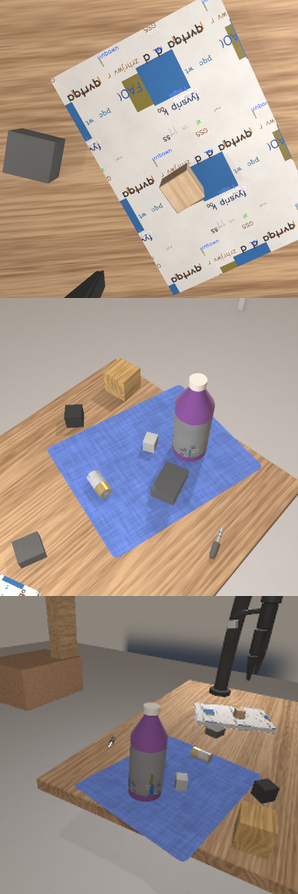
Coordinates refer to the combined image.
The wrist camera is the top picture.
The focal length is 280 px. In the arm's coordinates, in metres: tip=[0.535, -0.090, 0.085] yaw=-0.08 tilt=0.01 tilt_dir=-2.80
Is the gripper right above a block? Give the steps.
Block: pixel (182, 188)
Spot straight below the gripper: (197, 200)
Gap right in the image ≈ -0.013 m
Gap up in the image ≈ 0.012 m
Image right, in the arm's axes = (cos(yaw), sin(yaw)) = (cos(-0.08), sin(-0.08)) = (0.997, -0.080)
Image up, in the arm's axes = (-sin(yaw), cos(yaw)) = (0.080, 0.997)
Move = gap right × image right + gap up × image up = -0.013 × (0.997, -0.080) + 0.012 × (0.080, 0.997) = (-0.012, 0.013) m
Target = tip + move = (0.535, -0.090) + (-0.012, 0.013) = (0.523, -0.077) m
Distance to move = √((-0.012)² + 0.013²) = 0.018 m
Lined up (within 0.02 m)? 0.018 < 0.02, so yes
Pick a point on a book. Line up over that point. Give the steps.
Book: pixel (200, 123)
Spot straight below the gripper: (197, 200)
Gap right in the image ≈ 0.005 m
Gap up in the image ≈ 0.066 m
Image right, in the arm's axes = (cos(yaw), sin(yaw)) = (cos(-0.08), sin(-0.08)) = (0.997, -0.080)
Image up, in the arm's axes = (-sin(yaw), cos(yaw)) = (0.080, 0.997)
Move = gap right × image right + gap up × image up = 0.005 × (0.997, -0.080) + 0.066 × (0.080, 0.997) = (0.010, 0.065) m
Target = tip + move = (0.535, -0.090) + (0.010, 0.065) = (0.545, -0.025) m
Distance to move = √(0.010² + 0.065²) = 0.066 m
Lined up already (within 0.02 m)? 0.066 ≥ 0.02, so no
